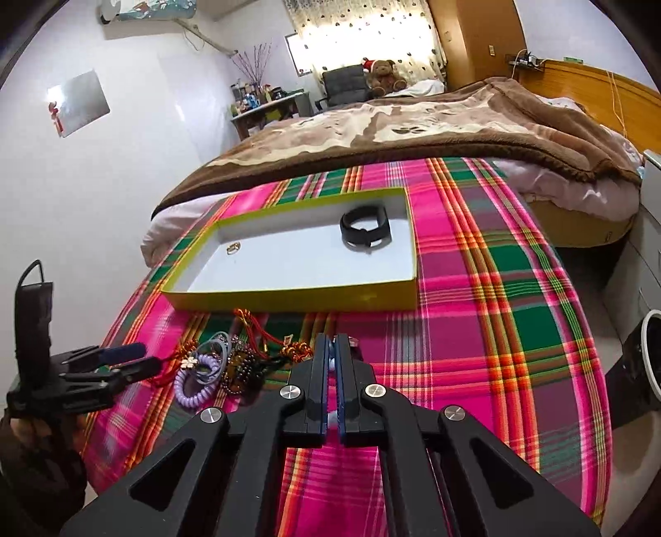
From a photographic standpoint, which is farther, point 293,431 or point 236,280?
point 236,280

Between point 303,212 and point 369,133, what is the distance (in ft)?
2.524

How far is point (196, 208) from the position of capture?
666 millimetres

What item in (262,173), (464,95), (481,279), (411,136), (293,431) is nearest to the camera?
(293,431)

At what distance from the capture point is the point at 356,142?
736mm

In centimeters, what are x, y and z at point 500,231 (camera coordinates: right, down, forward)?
(17.8, -4.8, 21.8)

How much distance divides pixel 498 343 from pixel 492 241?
0.114m

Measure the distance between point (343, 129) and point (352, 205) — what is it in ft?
2.870

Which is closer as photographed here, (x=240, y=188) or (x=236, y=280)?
(x=236, y=280)

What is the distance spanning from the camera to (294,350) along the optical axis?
0.183 m

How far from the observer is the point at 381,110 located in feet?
3.845

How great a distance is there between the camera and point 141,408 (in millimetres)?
177

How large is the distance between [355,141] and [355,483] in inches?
33.78

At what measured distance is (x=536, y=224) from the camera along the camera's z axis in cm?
20.8

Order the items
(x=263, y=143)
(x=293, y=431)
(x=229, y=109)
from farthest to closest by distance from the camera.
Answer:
(x=229, y=109) > (x=263, y=143) > (x=293, y=431)

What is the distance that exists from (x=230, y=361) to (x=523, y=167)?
636 mm

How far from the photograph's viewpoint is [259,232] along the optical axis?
345 millimetres

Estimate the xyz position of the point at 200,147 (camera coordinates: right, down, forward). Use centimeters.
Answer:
(-108.0, -108.9, 173.9)

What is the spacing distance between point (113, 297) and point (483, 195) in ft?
5.419

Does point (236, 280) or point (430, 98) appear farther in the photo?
point (430, 98)

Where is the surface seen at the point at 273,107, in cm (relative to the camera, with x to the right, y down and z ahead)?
(-56.2, -173.2, 213.6)

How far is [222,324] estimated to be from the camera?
0.777ft

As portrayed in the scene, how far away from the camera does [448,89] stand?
1.708m
